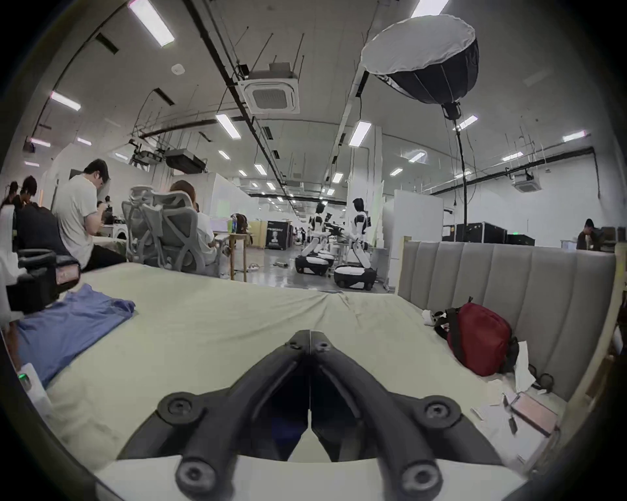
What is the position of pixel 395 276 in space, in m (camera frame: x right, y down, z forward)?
(1.410, 0.441, 2.971)

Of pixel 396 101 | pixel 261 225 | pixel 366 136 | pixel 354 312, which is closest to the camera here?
pixel 354 312

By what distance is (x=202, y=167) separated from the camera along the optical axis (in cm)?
595.9

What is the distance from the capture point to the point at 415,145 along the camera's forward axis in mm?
5817

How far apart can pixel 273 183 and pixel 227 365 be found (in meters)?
8.450

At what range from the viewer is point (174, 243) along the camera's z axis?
1.071m

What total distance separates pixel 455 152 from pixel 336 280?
720.1 cm

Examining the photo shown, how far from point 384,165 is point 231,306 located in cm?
719.3

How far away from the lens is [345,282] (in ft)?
9.742

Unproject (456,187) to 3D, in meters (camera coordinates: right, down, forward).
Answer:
(5.807, -2.579, 5.833)

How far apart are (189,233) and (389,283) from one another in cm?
296.1

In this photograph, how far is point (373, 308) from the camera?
0.813 m

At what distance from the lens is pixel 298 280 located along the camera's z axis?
3364 mm

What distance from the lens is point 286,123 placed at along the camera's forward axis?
5.708 m

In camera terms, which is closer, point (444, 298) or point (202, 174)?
point (444, 298)

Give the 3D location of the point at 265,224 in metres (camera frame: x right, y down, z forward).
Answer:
(-2.016, -1.079, 7.552)

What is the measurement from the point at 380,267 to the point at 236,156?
23.541 feet

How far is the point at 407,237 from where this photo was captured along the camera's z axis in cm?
106.9

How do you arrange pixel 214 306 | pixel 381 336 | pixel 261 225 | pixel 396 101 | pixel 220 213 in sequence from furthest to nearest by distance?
pixel 261 225 > pixel 220 213 > pixel 396 101 > pixel 214 306 > pixel 381 336

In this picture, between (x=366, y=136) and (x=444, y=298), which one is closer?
(x=444, y=298)

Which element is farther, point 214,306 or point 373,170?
point 373,170

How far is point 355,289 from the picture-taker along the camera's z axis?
2.962m

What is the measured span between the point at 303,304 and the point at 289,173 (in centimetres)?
808.7
